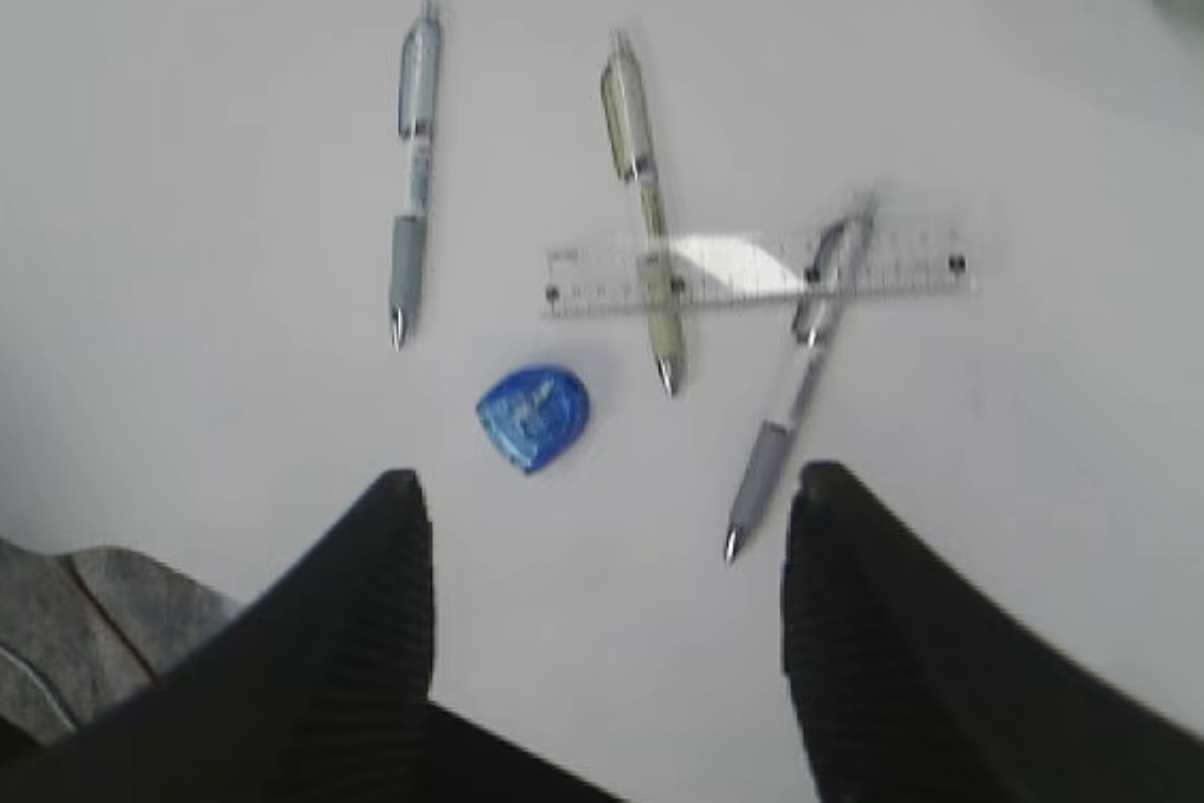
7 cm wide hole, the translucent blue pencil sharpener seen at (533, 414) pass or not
Yes.

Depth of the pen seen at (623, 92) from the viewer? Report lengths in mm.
406 mm.

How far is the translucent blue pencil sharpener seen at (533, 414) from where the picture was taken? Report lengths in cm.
40.3 cm.

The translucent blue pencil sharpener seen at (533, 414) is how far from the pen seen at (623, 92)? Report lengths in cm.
13.0 cm.

